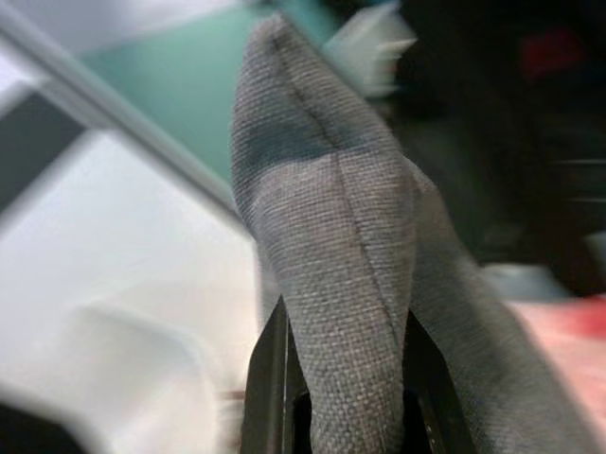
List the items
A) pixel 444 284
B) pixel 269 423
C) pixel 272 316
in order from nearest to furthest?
pixel 269 423, pixel 272 316, pixel 444 284

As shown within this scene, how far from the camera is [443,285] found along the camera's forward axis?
107 millimetres

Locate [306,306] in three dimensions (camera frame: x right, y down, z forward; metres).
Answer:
(0.001, 0.014, 0.064)

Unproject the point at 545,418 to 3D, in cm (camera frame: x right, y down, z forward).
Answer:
(5.8, 4.7, 9.0)

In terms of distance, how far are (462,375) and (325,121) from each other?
0.07 m

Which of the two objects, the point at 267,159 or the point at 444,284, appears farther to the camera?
the point at 444,284

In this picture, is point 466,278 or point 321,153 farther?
point 466,278

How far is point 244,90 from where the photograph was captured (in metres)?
0.08

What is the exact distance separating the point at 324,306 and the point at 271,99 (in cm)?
4.4

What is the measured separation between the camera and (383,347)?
0.06 metres

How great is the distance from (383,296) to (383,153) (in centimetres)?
2.7

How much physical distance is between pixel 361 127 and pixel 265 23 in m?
0.03

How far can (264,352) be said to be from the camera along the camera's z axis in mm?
71

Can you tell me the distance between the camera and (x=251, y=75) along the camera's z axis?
8.3cm

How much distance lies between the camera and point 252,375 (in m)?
0.07

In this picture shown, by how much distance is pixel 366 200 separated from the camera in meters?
0.07

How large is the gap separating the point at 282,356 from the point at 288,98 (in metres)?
0.05

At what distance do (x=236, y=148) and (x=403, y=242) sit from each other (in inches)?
1.71

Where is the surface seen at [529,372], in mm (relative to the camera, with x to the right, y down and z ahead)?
(58, 39, 97)

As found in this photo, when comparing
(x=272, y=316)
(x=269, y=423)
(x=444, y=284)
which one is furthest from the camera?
(x=444, y=284)

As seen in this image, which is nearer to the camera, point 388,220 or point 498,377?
point 388,220

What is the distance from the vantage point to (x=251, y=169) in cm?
8.5

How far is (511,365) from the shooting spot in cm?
9.8
